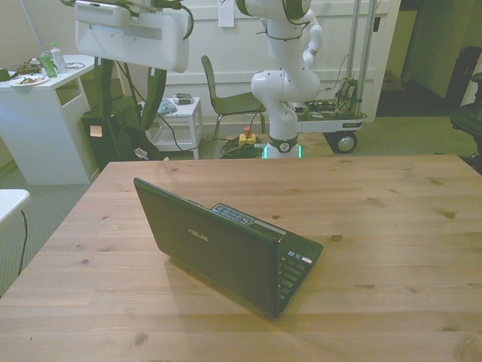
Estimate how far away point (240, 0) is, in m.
0.813
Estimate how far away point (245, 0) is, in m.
0.806
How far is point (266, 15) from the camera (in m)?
0.823
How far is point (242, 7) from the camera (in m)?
0.829
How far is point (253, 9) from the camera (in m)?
0.818
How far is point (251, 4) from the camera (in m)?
0.806
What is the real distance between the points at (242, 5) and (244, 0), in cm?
1.6
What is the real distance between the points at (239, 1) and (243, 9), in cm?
2.5
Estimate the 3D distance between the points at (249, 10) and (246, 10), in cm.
1.2
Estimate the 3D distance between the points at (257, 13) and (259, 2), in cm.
3.9
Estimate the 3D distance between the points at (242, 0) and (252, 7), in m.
0.035
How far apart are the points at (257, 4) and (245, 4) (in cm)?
3.9
